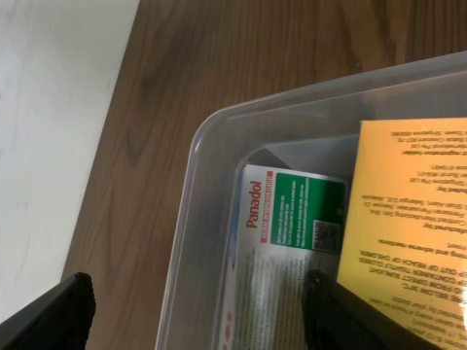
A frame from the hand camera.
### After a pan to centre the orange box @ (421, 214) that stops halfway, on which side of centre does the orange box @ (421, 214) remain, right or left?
right

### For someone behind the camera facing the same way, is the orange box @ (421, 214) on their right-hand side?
yes

